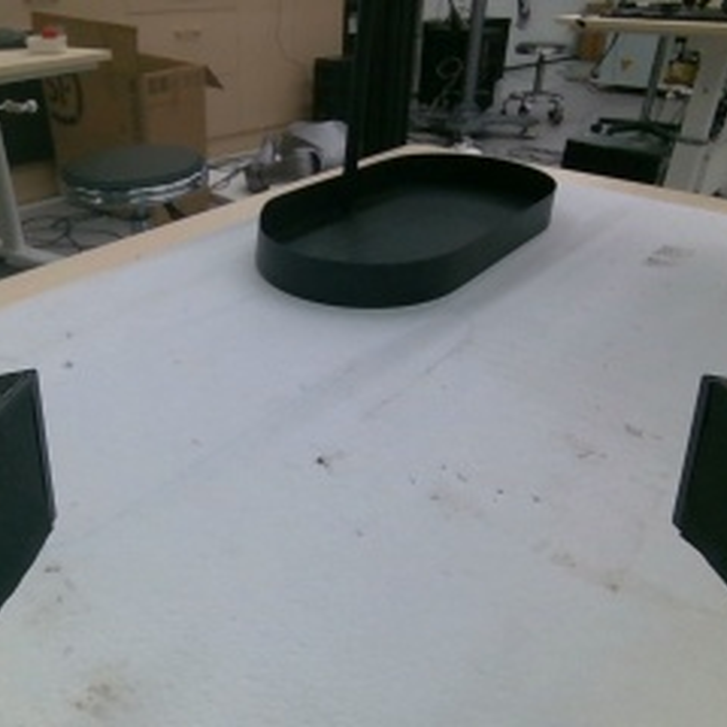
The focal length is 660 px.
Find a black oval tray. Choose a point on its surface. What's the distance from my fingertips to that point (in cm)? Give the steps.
Where the fingertips would meet: at (353, 406), depth ≈ 11.4 cm
Black oval tray: at (407, 228), depth ≈ 52.9 cm
Forward = object depth - fingertip depth = 52.9 - 11.4 = 41.5 cm
Right of the fingertips ≈ 7.9 cm
Down from the fingertips ≈ -11.5 cm
Distance = √(forward² + right² + down²) = √(41.5² + 7.9² + (-11.5)²) = 43.8 cm
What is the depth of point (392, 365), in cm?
35.3
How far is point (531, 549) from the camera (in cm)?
24.2
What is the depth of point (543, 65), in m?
3.671
